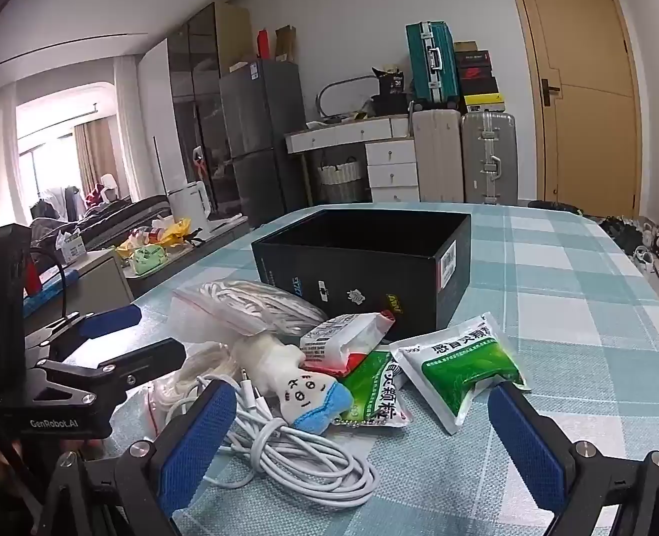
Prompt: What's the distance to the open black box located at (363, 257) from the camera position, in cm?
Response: 21.0 centimetres

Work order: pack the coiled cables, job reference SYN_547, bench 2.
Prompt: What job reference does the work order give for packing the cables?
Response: SYN_547

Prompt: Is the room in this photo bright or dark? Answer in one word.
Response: Bright

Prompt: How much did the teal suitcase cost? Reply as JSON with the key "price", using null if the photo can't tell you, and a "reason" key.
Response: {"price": null, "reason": "The photo doesn't show what the suitcase cost."}

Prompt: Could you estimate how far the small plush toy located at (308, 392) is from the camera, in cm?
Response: 15.5 centimetres

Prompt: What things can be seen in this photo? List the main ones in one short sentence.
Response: There is a black box, green and white packets, coiled white cables, a small plush toy, suitcases, a fridge, a door and gripper jaws.

